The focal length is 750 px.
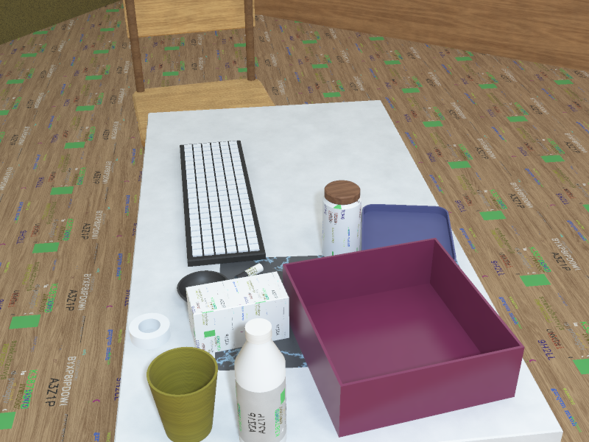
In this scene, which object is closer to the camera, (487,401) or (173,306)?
(487,401)

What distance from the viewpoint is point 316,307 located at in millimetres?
1148

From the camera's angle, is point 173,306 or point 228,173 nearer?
point 173,306

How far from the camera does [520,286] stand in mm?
2356

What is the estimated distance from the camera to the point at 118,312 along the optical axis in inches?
88.96

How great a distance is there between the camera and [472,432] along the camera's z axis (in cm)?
94.2

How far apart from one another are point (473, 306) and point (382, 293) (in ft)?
0.540

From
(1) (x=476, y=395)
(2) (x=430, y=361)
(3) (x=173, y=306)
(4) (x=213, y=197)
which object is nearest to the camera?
(1) (x=476, y=395)

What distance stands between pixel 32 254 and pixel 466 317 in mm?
1827

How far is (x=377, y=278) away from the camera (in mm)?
1162

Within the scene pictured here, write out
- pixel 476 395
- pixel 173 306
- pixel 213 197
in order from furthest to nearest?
pixel 213 197 > pixel 173 306 > pixel 476 395

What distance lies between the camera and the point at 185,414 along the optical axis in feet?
2.915

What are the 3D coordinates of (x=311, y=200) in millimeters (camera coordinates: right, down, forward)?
(33, -38, 1425)

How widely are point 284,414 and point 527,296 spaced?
1.587 meters

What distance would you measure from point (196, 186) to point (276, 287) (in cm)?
44.0

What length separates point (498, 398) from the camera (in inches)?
38.77

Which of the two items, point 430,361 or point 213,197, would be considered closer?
point 430,361

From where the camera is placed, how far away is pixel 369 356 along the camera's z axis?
3.460 ft

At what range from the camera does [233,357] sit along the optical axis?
1.060 metres

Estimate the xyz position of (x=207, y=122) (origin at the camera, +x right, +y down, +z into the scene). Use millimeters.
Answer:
(-199, -226, 1726)

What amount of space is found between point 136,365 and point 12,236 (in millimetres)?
1753

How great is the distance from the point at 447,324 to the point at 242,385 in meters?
0.382

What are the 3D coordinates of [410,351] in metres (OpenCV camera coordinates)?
(0.164, 0.185, 1.063)
